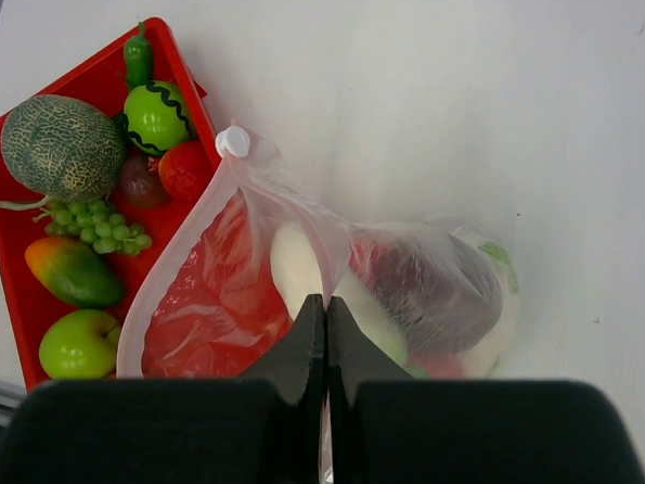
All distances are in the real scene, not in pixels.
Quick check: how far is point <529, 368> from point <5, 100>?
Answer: ~0.781 m
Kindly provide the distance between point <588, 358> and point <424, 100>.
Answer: ~0.302 m
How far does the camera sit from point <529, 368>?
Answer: ~0.384 m
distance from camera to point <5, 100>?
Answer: ~0.638 m
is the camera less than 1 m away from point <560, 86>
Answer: yes
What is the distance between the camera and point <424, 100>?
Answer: ~0.460 m
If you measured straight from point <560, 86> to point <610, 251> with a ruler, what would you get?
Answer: ~0.172 m
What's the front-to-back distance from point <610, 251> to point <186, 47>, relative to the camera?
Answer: ~0.180 m
